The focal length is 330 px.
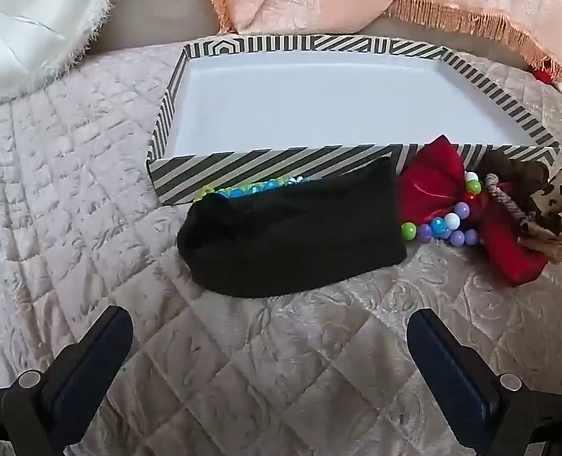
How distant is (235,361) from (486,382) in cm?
10.5

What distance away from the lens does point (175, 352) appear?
13.9cm

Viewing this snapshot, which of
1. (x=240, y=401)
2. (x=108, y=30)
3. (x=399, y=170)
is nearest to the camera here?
(x=240, y=401)

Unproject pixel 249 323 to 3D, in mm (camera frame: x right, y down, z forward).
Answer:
(-14, 45, 150)

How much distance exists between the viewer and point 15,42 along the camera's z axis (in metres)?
0.300

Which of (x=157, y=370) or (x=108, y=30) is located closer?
(x=157, y=370)

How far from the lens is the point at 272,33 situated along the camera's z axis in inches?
17.99

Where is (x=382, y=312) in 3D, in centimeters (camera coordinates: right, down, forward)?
(5.0, 4.2, 15.3)

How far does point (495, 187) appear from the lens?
167mm

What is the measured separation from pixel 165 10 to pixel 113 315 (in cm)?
56.1

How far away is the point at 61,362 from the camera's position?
0.227 ft

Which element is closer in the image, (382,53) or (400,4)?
(382,53)

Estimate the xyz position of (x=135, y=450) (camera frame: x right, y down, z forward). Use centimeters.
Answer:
(-6.3, 9.8, 11.0)

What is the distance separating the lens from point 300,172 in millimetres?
193

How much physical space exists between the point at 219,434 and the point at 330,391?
5.1 cm

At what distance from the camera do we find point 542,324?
0.462ft

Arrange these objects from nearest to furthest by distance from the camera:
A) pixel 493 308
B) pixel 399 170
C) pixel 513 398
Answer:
pixel 513 398 → pixel 493 308 → pixel 399 170

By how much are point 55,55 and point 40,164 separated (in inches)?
9.37

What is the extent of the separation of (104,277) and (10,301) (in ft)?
0.226

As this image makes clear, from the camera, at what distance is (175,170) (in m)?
0.181

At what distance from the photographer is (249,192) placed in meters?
0.161

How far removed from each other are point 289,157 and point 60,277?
0.152 meters

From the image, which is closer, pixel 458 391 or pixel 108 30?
pixel 458 391
